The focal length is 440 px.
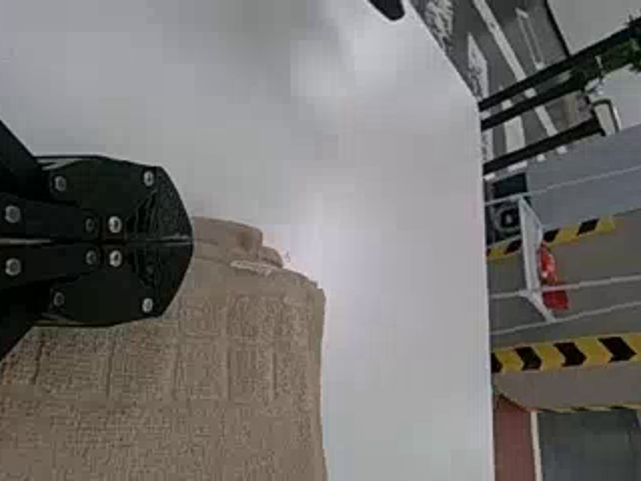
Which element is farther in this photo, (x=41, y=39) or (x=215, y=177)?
(x=215, y=177)

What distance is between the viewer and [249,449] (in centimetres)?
24.1

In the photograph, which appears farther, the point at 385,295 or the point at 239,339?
the point at 385,295

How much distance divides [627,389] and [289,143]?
2.413 metres

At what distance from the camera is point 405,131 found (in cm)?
52.3

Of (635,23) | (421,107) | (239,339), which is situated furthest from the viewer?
(635,23)

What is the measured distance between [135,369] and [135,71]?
6.90 inches

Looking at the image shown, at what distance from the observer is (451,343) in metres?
0.460

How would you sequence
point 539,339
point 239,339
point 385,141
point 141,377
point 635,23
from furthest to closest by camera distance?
point 539,339, point 635,23, point 385,141, point 239,339, point 141,377

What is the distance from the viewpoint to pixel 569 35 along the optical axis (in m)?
6.316

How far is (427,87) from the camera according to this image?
616 millimetres

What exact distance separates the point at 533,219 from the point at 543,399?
1.036 m

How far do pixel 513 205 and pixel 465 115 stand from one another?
2.020 metres

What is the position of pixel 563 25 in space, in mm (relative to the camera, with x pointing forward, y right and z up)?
(6246, 3606, 3195)

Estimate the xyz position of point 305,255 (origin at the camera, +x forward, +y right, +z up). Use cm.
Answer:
(33.2, -1.1, -1.1)

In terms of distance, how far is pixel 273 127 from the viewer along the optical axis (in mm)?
346

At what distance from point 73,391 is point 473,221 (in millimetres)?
529

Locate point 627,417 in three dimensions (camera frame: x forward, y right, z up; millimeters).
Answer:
(4782, 3498, -2020)

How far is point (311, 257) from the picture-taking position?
0.336m

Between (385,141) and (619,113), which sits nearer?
(385,141)

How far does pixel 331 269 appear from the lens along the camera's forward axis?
1.149 feet

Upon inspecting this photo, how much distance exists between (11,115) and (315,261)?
0.207 m

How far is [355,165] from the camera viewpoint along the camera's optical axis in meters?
0.419
